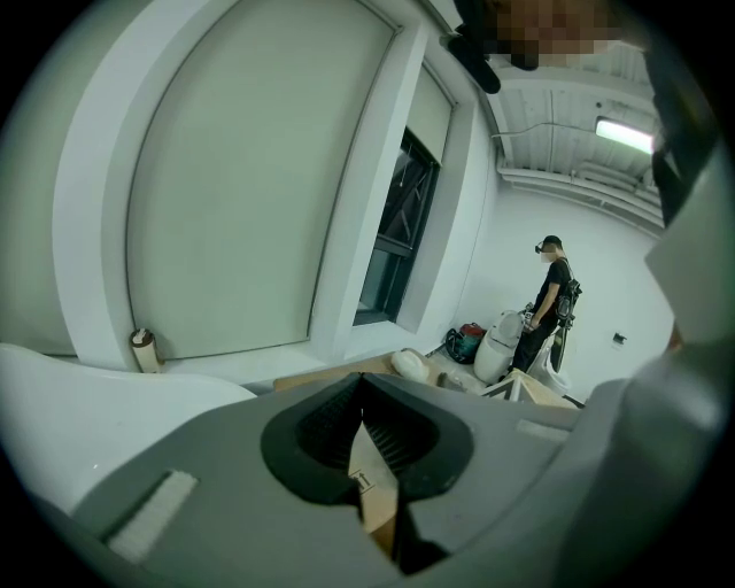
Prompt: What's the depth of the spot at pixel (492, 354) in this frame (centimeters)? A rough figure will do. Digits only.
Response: 172

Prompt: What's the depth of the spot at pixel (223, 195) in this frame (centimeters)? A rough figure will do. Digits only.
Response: 45

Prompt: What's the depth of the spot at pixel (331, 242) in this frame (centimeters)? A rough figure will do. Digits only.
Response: 78

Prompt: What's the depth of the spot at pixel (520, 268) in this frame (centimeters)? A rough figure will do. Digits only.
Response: 189

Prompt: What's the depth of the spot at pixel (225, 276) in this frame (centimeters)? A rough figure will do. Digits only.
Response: 55

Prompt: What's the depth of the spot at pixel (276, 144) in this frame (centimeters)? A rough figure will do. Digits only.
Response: 49

